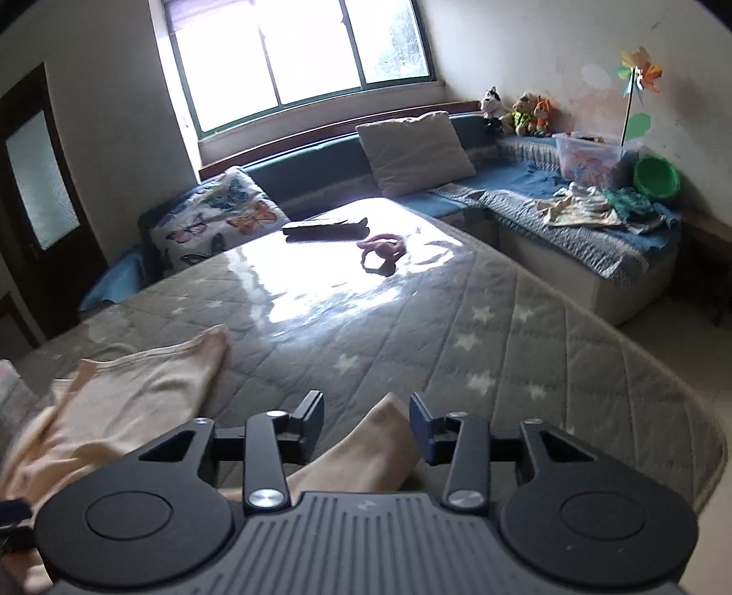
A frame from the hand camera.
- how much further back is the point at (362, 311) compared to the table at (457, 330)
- 2.2 inches
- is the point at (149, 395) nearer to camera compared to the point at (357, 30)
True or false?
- true
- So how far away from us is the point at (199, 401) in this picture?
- 10.8 inches
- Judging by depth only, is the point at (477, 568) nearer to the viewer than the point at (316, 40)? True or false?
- true
